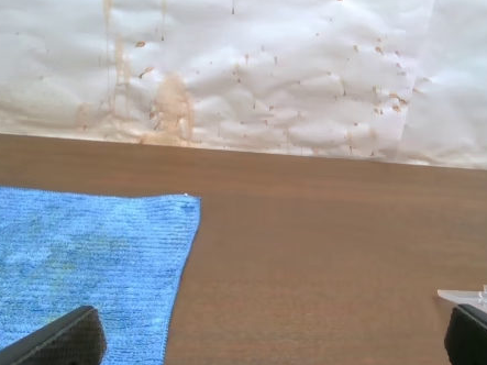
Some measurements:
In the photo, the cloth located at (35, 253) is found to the left of the gripper.
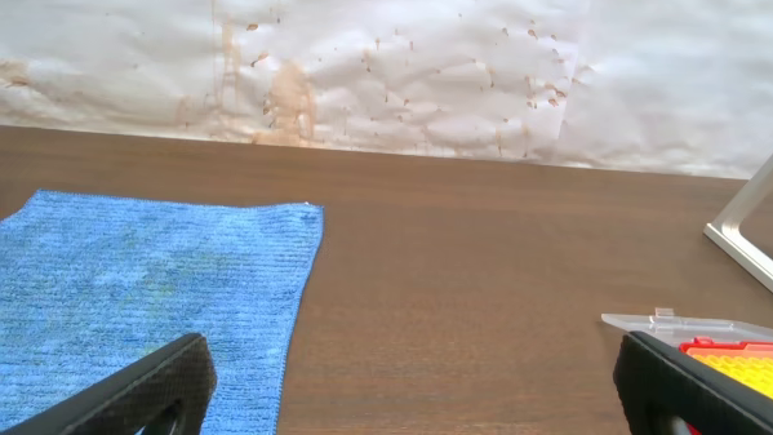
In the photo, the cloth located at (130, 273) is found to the left of the gripper.
